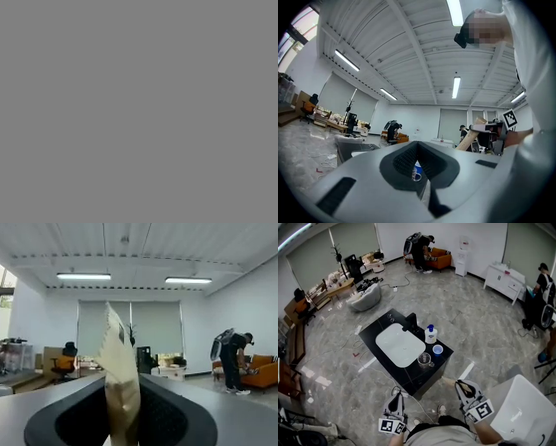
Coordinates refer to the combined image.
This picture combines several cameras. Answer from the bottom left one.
<question>How much farther away does point column 76, row 304 sit than point column 128, row 237?
(A) 2.3 m
(B) 4.1 m</question>
<answer>(A)</answer>
<question>From where this photo was taken, how far away is point column 88, row 321?
(A) 4.6 m
(B) 9.0 m</question>
<answer>(A)</answer>
<question>Tell me whether point column 80, row 283 is closer to the camera than point column 193, row 356.
(A) Yes
(B) No</question>
<answer>(A)</answer>
<question>Does point column 194, row 362 fall at a range of less than 3.5 m from the camera?
(A) No
(B) Yes</question>
<answer>(A)</answer>
<question>Point column 76, row 304 is how far from point column 128, row 237?
(A) 5.9 m
(B) 3.0 m</question>
<answer>(B)</answer>
<question>I'd like to know the distance between point column 174, row 310 and point column 193, row 356.
(A) 1.7 m
(B) 6.7 m
(C) 3.3 m</question>
<answer>(A)</answer>
<question>Depth estimate for point column 174, row 310, please.
(A) 9.0 m
(B) 15.7 m
(C) 3.0 m
(D) 5.2 m</question>
<answer>(D)</answer>
